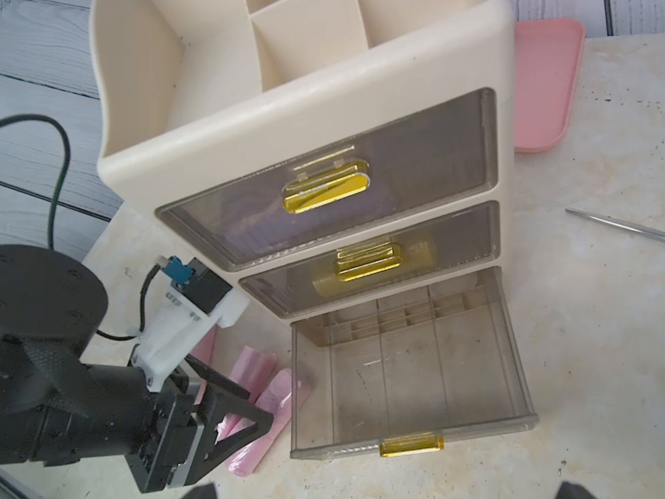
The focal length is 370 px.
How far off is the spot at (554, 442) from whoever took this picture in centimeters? 25.7
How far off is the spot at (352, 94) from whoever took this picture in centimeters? 17.2
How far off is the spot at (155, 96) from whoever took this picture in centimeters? 25.2
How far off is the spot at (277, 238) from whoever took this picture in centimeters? 24.9
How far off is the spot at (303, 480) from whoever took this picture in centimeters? 33.0
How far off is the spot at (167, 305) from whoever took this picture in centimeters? 28.3
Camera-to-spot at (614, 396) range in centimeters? 25.3
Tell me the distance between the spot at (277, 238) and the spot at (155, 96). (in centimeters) 10.7
